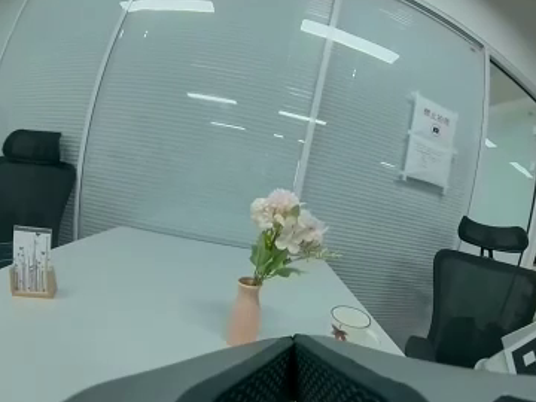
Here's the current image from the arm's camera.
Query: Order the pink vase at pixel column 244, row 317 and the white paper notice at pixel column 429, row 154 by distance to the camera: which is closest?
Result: pink vase
